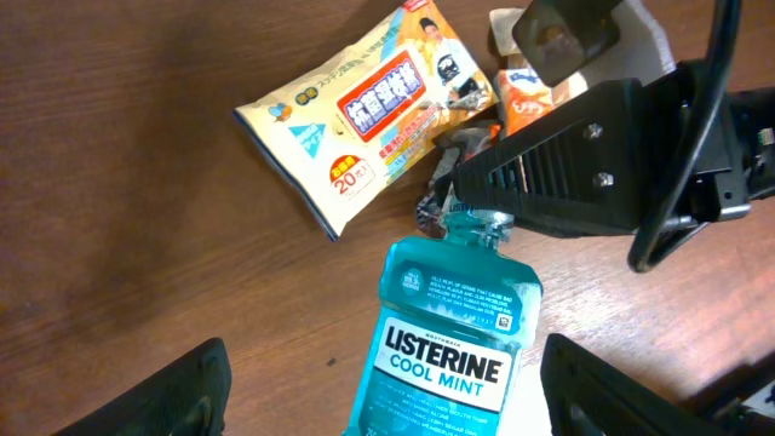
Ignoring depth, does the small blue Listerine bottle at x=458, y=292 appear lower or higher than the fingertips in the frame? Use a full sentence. In the frame, the small blue Listerine bottle at x=458, y=292 appears higher than the fingertips.
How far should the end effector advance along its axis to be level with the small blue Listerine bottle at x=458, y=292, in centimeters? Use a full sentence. For the fingertips to be even with the small blue Listerine bottle at x=458, y=292, the arm must advance 5.2 cm.
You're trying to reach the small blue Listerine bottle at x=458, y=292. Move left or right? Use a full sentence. With the gripper as reference, the small blue Listerine bottle at x=458, y=292 sits to the right.
